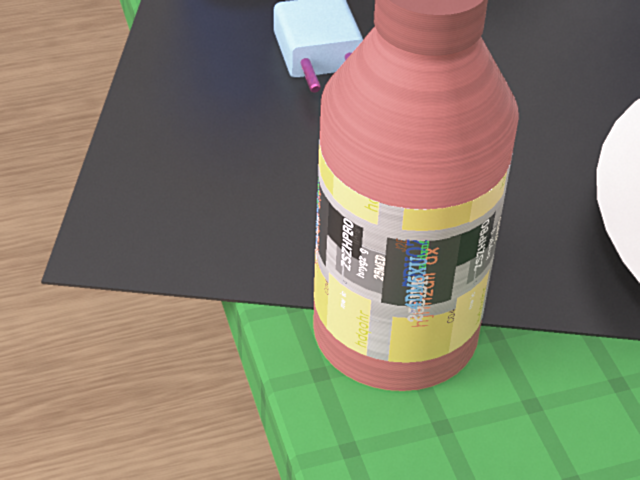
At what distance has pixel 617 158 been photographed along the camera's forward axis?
18.49 inches

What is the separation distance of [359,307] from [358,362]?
26 millimetres

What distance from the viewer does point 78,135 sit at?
185.9 centimetres

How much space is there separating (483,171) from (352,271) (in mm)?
55

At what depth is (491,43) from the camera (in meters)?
0.546

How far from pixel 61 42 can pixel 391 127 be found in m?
1.760

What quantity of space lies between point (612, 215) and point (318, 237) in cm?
11.9

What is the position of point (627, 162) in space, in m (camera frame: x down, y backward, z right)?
(-0.029, -0.470, 0.116)

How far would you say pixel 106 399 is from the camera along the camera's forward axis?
1517 millimetres

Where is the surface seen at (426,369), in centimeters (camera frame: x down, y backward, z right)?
(4.2, -40.4, 3.5)

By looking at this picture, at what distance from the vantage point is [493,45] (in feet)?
1.789

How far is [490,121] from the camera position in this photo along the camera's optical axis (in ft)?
1.131

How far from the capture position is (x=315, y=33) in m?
0.519

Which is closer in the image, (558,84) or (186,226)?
(186,226)

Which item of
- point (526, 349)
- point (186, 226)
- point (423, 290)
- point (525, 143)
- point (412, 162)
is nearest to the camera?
point (412, 162)

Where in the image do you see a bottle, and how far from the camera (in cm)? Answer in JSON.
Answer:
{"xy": [410, 194], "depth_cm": 34.7}

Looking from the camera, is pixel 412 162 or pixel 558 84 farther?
pixel 558 84

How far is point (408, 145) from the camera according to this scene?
33.9 cm
